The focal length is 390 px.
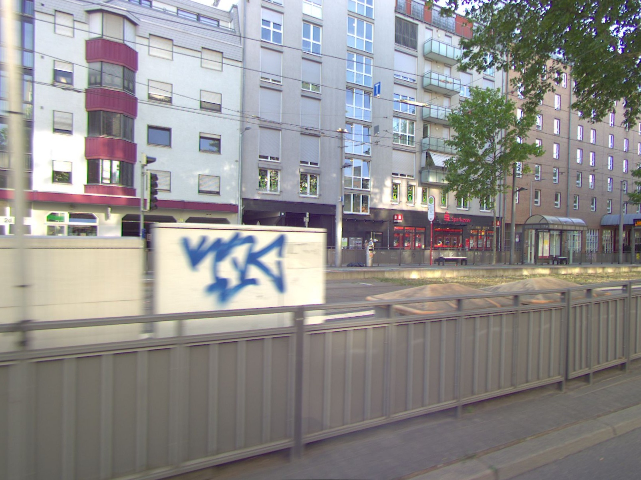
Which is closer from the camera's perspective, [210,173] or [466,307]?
[466,307]

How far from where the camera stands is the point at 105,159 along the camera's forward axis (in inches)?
930

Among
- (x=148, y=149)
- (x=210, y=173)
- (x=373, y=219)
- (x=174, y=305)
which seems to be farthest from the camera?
(x=373, y=219)

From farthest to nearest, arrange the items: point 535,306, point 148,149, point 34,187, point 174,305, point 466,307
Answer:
point 148,149 → point 34,187 → point 535,306 → point 466,307 → point 174,305

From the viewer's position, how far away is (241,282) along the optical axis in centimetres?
254

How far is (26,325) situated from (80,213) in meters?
18.9

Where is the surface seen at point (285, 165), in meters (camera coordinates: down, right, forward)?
(-5.41, -2.64, 29.90)

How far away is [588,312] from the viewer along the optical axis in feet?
13.1

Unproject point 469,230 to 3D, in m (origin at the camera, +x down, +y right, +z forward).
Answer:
(-0.96, 15.71, 41.27)

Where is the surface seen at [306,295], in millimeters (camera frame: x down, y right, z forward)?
(369, -95, 2736)

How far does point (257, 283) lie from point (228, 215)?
26116 millimetres

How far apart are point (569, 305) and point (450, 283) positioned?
1140 centimetres

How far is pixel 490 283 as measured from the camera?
50.8 feet

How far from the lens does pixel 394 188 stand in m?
39.8

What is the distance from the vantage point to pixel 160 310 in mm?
2318

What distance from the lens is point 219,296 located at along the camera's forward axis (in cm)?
248

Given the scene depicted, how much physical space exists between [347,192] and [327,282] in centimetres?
3024

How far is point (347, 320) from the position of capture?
7.15m

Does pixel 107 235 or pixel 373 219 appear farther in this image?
pixel 373 219

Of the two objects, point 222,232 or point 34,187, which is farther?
point 222,232

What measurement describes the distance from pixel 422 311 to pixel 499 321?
66 centimetres

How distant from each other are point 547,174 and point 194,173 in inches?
1569

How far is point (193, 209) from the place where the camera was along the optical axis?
25892mm
